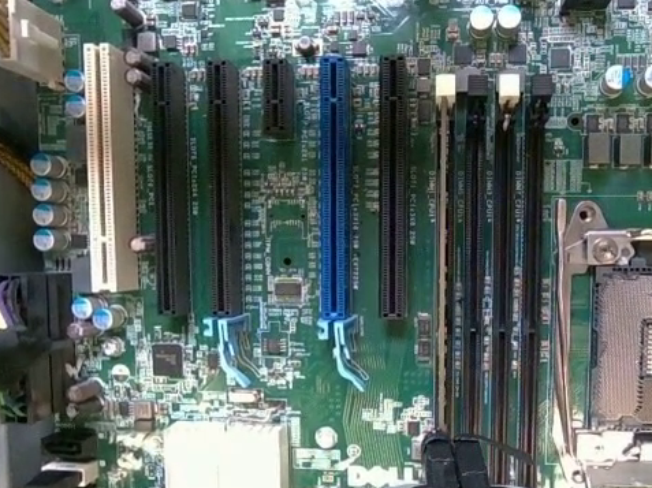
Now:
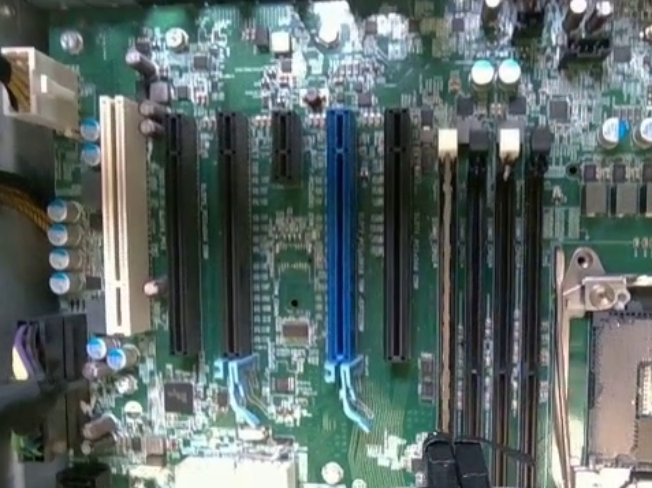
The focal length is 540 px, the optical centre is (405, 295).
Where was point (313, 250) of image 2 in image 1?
[306, 206]
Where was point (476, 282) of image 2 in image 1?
[474, 237]
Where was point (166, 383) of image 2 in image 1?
[154, 345]
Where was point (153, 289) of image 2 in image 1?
[140, 244]
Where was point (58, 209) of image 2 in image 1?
[41, 163]
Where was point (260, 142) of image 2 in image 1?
[251, 94]
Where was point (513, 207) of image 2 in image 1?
[513, 159]
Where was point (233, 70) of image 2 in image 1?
[223, 19]
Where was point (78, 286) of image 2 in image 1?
[63, 244]
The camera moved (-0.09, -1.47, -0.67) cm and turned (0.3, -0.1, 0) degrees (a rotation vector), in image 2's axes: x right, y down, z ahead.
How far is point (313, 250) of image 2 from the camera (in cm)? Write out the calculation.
Match in image 1: (306, 206)
Lens distortion: small
Corrected for the turn = (306, 206) rotated by (-0.3, 0.1, 0) degrees = (307, 209)
Parallax in y = 209 - 250 = -41 px
Pixels from centre = 209 - 295 = -86 px
Depth = (focal length × move down - pixels from centre × move ahead) / parallax = (540 × (-1.47) - (-86) × (-0.67)) / (-41) = (-793.8 - 57.62) / (-41) = -851.42 / (-41) = 20.8 cm
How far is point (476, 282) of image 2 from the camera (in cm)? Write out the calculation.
Match in image 1: (474, 237)
Lens distortion: small
Corrected for the turn = (474, 237) rotated by (-0.3, 0.1, 0) degrees = (475, 240)
Parallax in y = 240 - 282 = -42 px
Pixels from centre = 240 - 295 = -55 px
Depth = (focal length × move down - pixels from centre × move ahead) / parallax = (540 × (-1.47) - (-55) × (-0.67)) / (-42) = (-793.8 - 36.85) / (-42) = -830.65 / (-42) = 19.8 cm
